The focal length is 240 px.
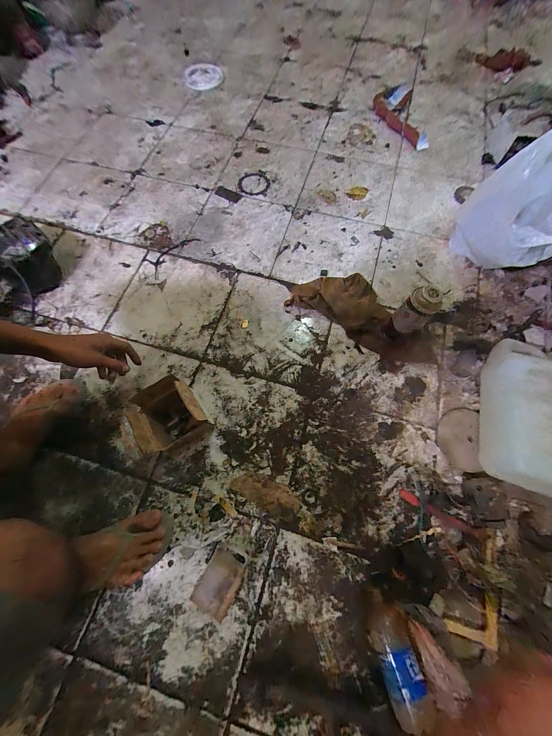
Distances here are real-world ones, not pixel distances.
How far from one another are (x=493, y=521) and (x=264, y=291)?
73.7 cm

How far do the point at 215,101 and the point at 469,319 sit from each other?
4.404 feet

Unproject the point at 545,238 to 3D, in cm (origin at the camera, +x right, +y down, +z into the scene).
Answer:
(58.2, -27.9, 53.3)

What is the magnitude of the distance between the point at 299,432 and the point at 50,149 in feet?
4.942

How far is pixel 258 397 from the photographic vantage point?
612 mm

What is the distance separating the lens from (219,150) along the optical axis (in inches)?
37.87

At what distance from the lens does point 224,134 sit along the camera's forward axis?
0.999m

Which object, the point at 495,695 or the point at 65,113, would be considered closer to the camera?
the point at 495,695

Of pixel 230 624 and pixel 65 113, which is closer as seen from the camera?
pixel 230 624

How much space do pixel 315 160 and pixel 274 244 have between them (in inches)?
15.57

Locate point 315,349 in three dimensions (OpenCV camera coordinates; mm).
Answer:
(104, -51, 656)

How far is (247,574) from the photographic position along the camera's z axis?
19.26 inches

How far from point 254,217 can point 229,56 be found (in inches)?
47.02

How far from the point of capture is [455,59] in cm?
108.0

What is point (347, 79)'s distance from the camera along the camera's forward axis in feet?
3.331

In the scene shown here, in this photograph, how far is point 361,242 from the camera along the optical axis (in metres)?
0.771

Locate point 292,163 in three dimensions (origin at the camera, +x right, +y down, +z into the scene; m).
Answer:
(0.057, -0.737, 0.878)

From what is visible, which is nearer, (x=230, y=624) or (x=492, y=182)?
(x=230, y=624)

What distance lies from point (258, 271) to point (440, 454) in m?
0.681

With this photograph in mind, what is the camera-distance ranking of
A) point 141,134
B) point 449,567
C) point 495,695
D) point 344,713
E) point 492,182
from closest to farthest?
point 495,695 < point 344,713 < point 449,567 < point 492,182 < point 141,134

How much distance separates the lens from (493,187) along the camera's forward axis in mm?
618

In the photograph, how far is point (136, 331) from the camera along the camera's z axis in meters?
0.676

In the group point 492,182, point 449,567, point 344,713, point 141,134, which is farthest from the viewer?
point 141,134
